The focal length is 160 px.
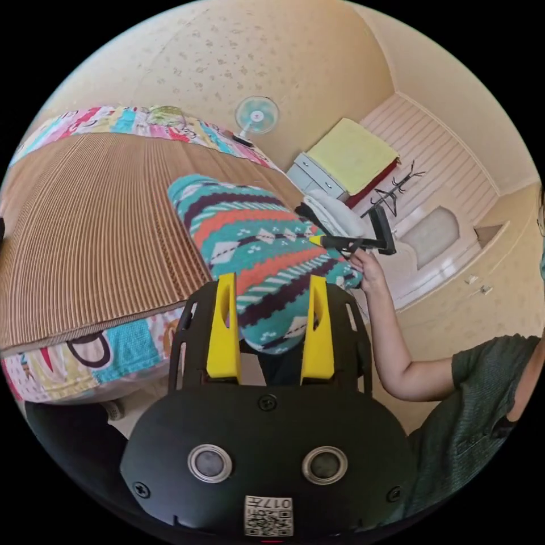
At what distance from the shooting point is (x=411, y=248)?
2.003 meters

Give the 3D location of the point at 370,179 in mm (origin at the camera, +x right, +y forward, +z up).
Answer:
(1384, 1796, 1424)

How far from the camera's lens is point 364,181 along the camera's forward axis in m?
1.850

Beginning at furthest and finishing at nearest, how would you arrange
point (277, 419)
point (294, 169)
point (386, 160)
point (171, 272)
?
1. point (294, 169)
2. point (386, 160)
3. point (171, 272)
4. point (277, 419)

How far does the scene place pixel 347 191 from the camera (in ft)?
6.465

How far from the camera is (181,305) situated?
0.761ft

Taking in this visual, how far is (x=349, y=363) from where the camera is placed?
6.4 centimetres

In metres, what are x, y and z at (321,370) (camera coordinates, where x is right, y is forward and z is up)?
(0.021, 0.062, -0.041)

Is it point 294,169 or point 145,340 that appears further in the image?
point 294,169

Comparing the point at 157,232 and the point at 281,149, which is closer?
the point at 157,232

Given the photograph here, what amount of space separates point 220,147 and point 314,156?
1.919m

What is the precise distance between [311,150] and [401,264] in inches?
94.37

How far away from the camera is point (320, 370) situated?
0.204 feet

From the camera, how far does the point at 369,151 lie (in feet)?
5.367

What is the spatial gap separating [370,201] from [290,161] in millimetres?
1445

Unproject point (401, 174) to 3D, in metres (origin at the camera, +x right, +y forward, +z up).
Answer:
(1.991, 1.702, 1.642)

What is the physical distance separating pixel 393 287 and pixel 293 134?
2.886 meters

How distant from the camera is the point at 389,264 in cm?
228.1

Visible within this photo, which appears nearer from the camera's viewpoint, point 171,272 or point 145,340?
point 145,340

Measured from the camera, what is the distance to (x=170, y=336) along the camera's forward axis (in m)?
0.206

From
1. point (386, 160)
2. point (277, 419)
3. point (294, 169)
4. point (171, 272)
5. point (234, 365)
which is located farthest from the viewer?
point (294, 169)

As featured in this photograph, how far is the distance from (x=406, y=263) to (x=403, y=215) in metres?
0.788

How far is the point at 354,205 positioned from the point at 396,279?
143.8 centimetres
